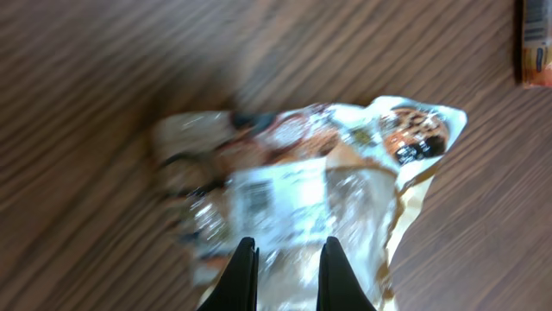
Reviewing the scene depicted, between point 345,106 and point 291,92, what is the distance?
0.030 metres

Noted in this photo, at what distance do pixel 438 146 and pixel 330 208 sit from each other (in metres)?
0.074

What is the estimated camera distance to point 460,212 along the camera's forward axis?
20.7 centimetres

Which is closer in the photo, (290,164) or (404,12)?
(290,164)

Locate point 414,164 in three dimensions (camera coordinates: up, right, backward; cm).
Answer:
(-0.5, 7.7, -15.7)

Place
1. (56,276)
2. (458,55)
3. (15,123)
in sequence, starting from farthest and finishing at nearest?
1. (458,55)
2. (56,276)
3. (15,123)

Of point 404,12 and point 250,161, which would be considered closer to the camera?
point 250,161

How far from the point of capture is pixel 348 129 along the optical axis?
145mm

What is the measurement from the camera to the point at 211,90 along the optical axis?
13.6 centimetres

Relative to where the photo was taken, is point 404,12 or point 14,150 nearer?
point 14,150

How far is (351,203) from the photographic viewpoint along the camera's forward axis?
14.6cm

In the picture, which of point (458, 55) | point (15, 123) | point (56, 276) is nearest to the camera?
point (15, 123)

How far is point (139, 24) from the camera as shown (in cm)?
12.1

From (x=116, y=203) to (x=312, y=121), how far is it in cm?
10.5

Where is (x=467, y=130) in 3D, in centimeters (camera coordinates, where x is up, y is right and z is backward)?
(1.7, 12.8, -18.8)

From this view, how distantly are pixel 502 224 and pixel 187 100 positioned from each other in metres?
0.256

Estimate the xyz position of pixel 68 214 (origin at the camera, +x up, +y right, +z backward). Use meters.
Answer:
(-0.028, -0.100, -0.133)

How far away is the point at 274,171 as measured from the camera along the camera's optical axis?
131 mm

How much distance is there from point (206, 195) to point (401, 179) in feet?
0.353

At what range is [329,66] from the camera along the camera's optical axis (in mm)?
150

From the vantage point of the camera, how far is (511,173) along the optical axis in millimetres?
211

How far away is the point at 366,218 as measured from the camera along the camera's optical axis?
5.97 inches

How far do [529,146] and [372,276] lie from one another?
16.1cm
